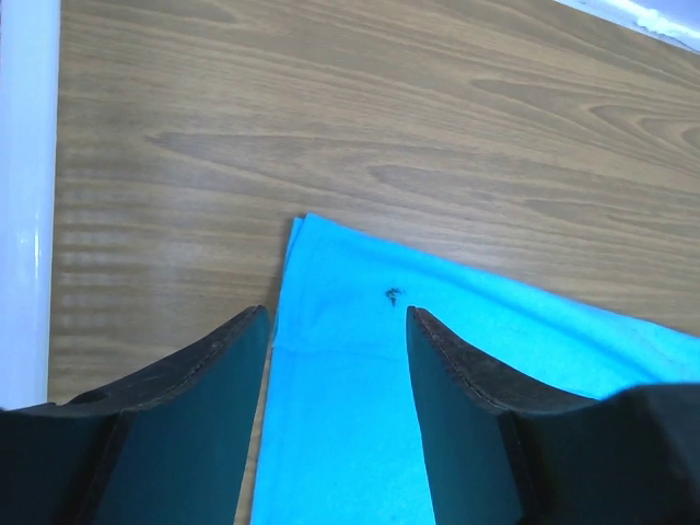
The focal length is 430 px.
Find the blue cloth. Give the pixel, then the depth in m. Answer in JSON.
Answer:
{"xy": [525, 328], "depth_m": 0.292}

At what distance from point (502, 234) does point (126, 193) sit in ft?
0.748

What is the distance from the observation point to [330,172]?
0.251 m

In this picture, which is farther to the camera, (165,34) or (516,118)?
(516,118)

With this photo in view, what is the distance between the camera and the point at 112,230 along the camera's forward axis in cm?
21.8

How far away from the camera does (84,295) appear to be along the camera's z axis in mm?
216

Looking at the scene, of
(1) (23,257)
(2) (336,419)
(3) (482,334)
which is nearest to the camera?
(1) (23,257)

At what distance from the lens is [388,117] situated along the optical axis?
260 mm

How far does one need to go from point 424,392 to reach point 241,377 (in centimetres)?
5.0

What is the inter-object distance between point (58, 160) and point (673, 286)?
1.387 ft

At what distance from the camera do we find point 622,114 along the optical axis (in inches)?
12.30

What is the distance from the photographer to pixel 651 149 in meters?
0.322

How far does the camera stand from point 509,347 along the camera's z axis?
0.288 metres

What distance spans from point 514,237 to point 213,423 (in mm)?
246

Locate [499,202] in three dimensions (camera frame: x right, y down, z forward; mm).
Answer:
(97, -44, 285)

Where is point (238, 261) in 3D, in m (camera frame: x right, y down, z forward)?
(-0.063, -0.004, 0.238)

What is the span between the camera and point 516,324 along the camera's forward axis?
0.949 feet

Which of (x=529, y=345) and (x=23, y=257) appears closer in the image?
(x=23, y=257)
